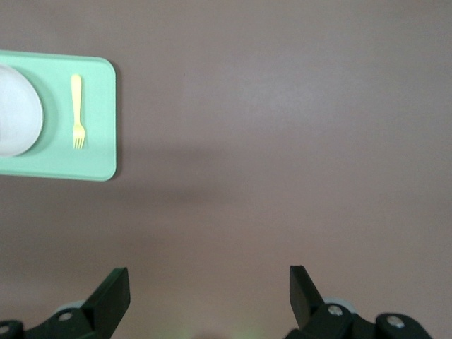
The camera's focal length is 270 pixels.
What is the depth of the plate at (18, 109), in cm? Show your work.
Physical size ≈ 17.2 cm
Edges: (21, 74), (21, 153)
Size in the image = 153 - 74 = 79 px
Distance = focal length × physical size / size in the image = 270 × 17.2 / 79 = 58.8 cm
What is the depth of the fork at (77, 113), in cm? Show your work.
Physical size ≈ 16.0 cm
Edges: (76, 74), (79, 148)
Size in the image = √((79 - 76)² + (148 - 74)²) = 74 px
Distance = focal length × physical size / size in the image = 270 × 16.0 / 74 = 58.4 cm
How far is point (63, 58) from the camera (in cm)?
57.7
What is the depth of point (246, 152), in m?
0.612
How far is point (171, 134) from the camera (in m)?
0.607
